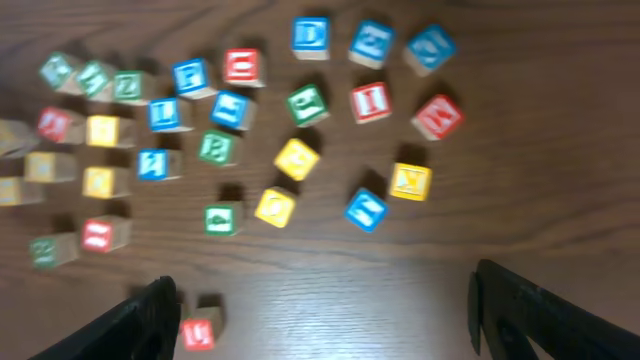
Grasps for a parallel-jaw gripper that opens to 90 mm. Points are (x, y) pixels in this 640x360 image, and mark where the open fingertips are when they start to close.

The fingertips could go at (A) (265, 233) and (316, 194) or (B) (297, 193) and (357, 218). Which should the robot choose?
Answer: A

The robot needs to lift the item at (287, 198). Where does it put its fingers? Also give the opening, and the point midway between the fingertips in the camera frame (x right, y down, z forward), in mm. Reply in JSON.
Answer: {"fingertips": [[258, 194], [304, 214]], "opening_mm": 52, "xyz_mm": [-36, 27, 334]}

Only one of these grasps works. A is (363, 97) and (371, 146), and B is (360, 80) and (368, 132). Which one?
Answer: B

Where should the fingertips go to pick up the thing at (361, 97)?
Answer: [[344, 113], [396, 97]]

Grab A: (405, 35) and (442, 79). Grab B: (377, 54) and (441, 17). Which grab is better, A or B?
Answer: A

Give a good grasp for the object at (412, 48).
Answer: [[411, 35], [441, 75]]

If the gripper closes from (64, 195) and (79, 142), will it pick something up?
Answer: No

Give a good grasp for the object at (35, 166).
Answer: [[57, 142], [59, 189]]

